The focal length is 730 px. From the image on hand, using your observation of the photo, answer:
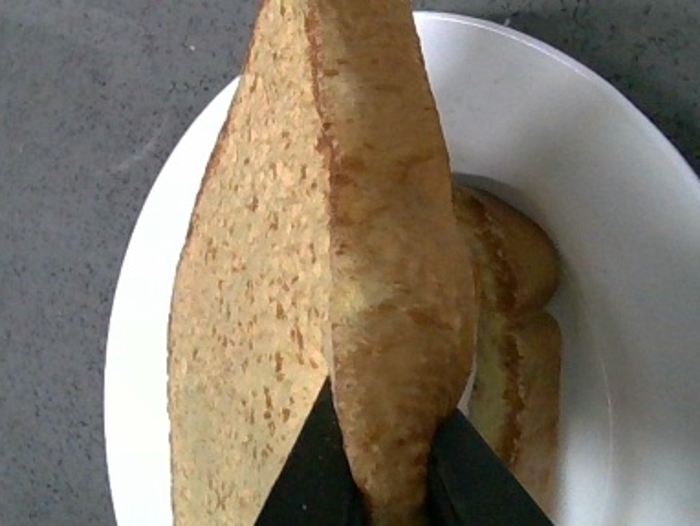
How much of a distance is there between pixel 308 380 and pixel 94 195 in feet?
0.976

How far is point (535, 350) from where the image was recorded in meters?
0.177

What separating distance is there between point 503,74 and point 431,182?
107mm

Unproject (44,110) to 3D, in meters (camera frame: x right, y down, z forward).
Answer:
(-0.180, -0.090, 0.414)

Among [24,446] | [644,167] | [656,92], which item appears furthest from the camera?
[24,446]

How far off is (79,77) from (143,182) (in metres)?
0.096

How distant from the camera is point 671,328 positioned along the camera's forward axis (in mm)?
159

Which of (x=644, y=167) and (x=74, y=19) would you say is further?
(x=74, y=19)

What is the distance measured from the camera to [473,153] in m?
0.200

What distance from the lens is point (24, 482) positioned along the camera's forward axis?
39.3 centimetres

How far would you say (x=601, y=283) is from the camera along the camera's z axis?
175mm

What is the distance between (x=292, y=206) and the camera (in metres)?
0.103

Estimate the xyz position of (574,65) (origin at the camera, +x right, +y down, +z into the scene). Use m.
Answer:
(0.051, -0.045, 0.166)

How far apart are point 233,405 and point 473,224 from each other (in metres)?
0.077

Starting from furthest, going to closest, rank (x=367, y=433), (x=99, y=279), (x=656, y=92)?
1. (x=99, y=279)
2. (x=656, y=92)
3. (x=367, y=433)

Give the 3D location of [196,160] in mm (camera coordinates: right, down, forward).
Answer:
(-55, -37, 259)

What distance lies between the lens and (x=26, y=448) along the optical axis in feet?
1.294

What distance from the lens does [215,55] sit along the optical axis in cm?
30.7

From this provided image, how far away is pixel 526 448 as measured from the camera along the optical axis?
0.173 meters

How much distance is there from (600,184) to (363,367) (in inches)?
4.35

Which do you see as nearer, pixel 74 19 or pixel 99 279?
pixel 99 279

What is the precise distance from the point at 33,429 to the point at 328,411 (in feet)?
1.162
